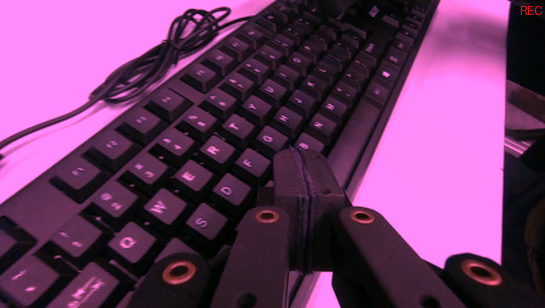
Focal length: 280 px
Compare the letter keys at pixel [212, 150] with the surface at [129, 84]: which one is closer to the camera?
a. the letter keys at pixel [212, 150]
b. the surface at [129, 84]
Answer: a
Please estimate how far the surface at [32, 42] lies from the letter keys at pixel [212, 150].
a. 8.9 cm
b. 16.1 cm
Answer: b
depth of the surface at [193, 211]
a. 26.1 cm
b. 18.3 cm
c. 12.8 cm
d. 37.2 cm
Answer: c
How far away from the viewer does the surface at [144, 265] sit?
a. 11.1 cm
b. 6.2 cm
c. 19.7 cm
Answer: a
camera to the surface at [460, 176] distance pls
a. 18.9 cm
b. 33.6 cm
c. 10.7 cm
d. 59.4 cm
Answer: a
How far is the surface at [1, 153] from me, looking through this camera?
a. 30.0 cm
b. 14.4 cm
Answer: b
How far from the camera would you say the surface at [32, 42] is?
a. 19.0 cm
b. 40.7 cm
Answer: a
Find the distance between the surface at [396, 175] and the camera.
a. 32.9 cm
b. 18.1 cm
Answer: b
